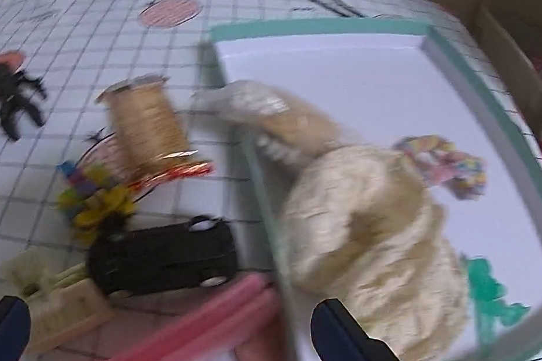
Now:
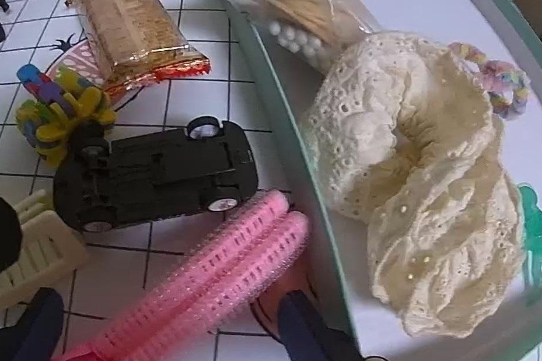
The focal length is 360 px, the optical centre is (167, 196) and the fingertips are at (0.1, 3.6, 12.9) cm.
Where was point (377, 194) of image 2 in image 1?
[334, 273]
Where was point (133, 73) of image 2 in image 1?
[151, 172]
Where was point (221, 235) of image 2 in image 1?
[211, 302]
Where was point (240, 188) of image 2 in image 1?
[227, 269]
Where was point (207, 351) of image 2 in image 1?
out of view
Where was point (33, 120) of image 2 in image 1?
[71, 208]
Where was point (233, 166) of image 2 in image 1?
[222, 253]
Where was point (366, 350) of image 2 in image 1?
out of view
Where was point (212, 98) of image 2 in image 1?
[214, 193]
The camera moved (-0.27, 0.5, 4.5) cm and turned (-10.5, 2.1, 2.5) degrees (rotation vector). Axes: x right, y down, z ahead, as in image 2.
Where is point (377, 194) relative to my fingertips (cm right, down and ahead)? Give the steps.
Match in image 1: (334, 273)
Lens distortion: too large to triangulate
Depth by eye ≈ 11.6 cm
Right of the camera ≈ 7.7 cm
Down from the camera ≈ -0.1 cm
Offset = (right, down, depth) - fingertips = (7.7, -0.1, 11.6) - (0.1, 3.6, 12.9) = (7.6, -3.7, -1.3) cm
Between the fingers? no
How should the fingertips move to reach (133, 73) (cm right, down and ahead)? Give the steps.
Match in image 1: (151, 172)
Lens distortion: too large to triangulate
Depth by eye ≈ 15.5 cm
Right of the camera ≈ -1.5 cm
Down from the camera ≈ -5.6 cm
Offset = (right, down, depth) - fingertips = (-1.5, -5.6, 15.5) - (0.1, 3.6, 12.9) = (-1.6, -9.2, 2.6) cm
Between the fingers? no
